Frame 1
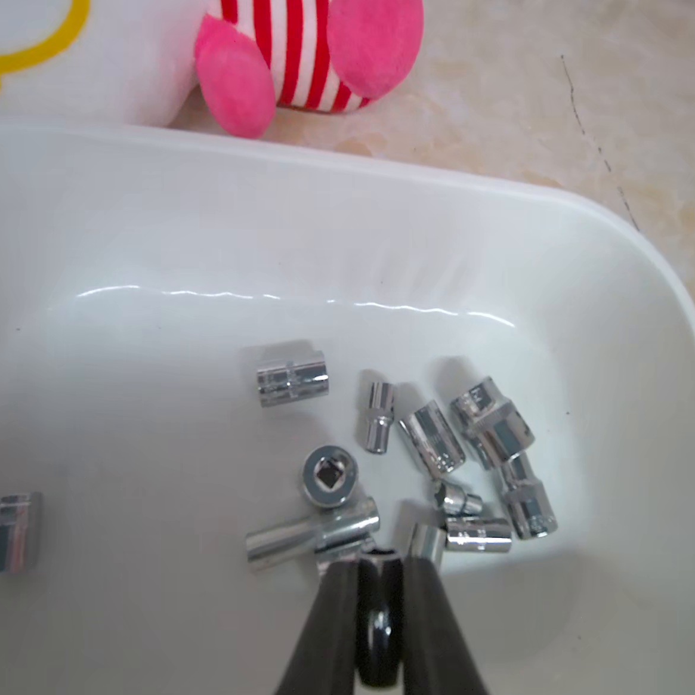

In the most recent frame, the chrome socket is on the right.
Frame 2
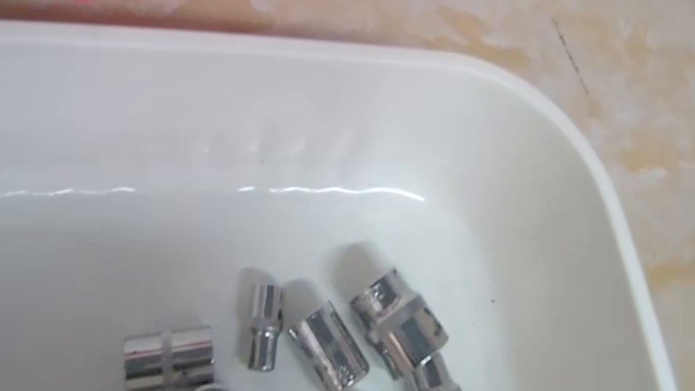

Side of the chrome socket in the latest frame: left.
